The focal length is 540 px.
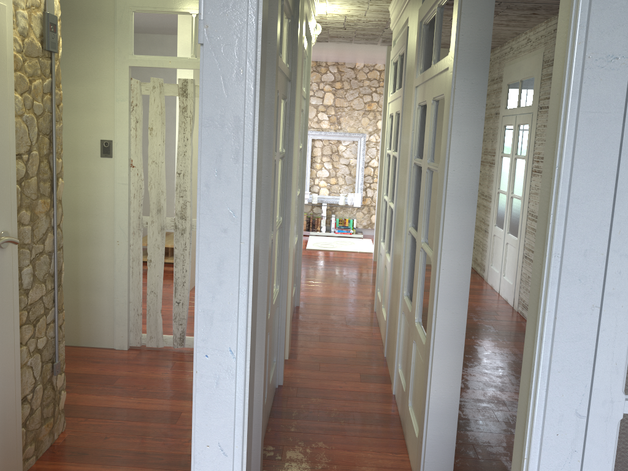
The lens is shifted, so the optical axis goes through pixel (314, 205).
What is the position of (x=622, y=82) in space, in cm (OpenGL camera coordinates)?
(66, 26, -115)

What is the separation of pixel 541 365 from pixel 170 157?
6976mm

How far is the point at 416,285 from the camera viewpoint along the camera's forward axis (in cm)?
309

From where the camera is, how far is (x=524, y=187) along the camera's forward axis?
18.7 feet

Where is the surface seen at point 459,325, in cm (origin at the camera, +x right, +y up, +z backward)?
(66, -55, -247)

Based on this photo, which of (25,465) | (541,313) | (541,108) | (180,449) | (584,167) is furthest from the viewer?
(541,108)

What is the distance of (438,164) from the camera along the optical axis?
8.84 feet

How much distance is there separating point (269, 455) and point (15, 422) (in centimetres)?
128

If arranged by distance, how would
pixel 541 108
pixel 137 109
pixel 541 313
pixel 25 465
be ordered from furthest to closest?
pixel 541 108 → pixel 137 109 → pixel 25 465 → pixel 541 313

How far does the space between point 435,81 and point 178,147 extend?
2.10 metres

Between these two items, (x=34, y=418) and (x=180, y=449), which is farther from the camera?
(x=180, y=449)

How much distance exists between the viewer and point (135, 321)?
4.28 metres

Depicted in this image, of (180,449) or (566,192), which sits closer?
(566,192)

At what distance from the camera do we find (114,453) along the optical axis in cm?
292

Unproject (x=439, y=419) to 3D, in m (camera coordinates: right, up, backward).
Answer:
(0.58, -1.00, -2.53)

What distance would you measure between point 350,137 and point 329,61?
1.36m

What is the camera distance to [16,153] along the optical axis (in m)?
2.51

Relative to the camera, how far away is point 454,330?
8.11 ft

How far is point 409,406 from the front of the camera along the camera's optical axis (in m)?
3.11

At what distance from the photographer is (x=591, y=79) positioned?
1.15 metres

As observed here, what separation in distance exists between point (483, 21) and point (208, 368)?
1.82 m

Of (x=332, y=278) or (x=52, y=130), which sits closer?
(x=52, y=130)

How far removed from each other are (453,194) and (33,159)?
200 cm
